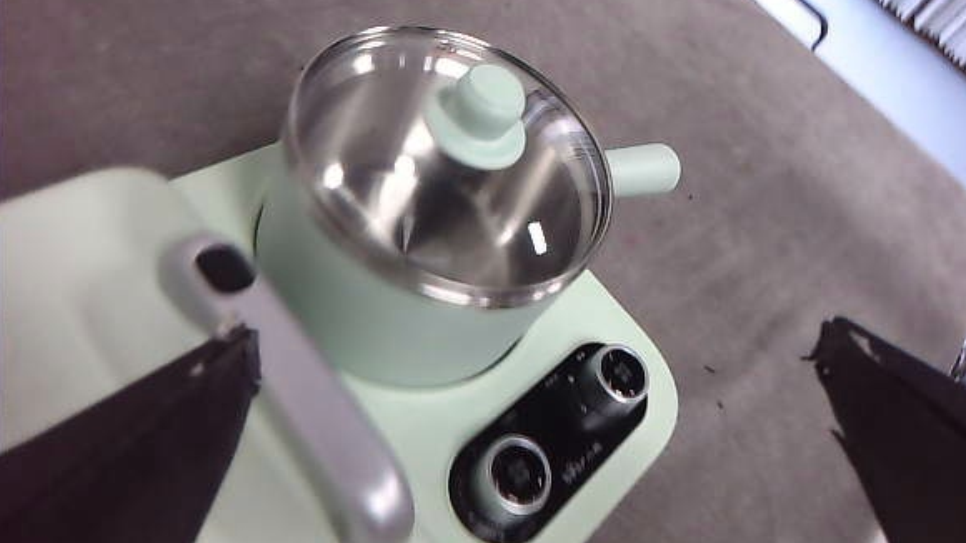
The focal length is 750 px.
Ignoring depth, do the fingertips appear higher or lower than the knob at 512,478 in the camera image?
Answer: higher
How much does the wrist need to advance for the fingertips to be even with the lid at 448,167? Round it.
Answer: 21 cm
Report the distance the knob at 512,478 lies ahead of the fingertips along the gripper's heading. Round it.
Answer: 16 cm
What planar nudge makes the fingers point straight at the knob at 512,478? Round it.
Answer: 1 cm left, 18 cm down
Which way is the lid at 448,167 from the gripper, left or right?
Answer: left
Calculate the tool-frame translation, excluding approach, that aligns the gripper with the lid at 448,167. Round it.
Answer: 4 cm left, 5 cm down
